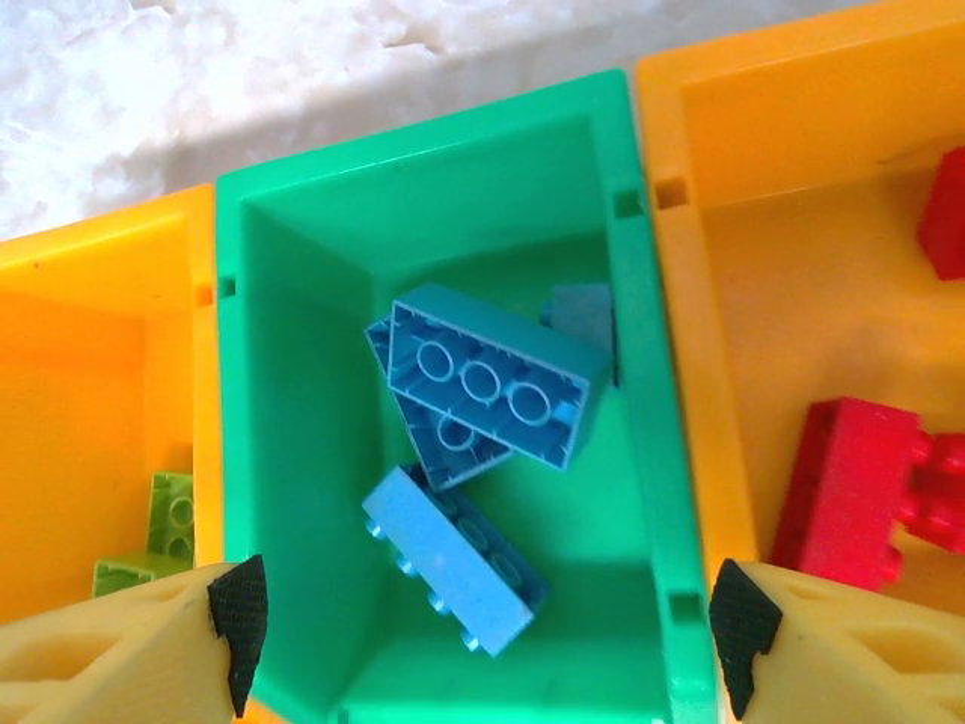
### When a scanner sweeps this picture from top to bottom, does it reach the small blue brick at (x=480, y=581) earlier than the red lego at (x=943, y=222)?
No

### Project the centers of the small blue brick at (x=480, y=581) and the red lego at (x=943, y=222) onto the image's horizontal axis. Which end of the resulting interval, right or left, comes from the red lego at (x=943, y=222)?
Right

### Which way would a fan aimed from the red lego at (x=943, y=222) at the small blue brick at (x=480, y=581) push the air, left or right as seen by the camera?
Left

